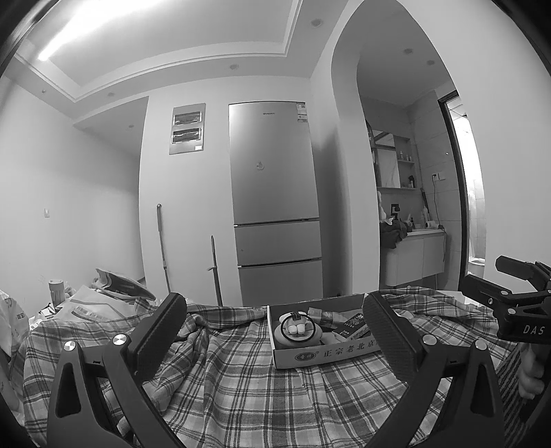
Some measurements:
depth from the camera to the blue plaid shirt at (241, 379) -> about 25.3 centimeters
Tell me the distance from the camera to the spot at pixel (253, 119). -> about 121.4 centimeters
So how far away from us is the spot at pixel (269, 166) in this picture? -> about 123.9 centimeters
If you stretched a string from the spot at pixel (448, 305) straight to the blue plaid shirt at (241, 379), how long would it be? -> about 42.4 centimeters
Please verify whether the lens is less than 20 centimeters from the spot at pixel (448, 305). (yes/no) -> no
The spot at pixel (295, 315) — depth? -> about 32.8 centimeters
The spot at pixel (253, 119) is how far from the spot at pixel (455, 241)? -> about 205.7 centimeters
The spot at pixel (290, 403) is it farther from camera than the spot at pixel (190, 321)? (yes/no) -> no
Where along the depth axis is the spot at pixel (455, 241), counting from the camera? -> about 148.8 centimeters
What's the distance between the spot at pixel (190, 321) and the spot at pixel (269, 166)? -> about 104.8 centimeters
